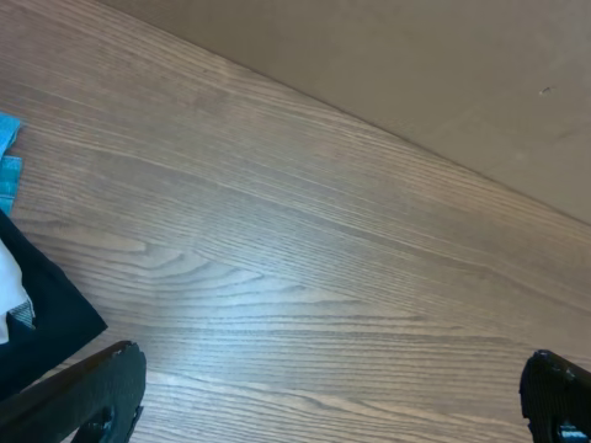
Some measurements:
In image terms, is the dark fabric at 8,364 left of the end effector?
yes

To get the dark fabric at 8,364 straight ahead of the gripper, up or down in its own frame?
down

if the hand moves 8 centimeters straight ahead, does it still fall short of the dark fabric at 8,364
yes

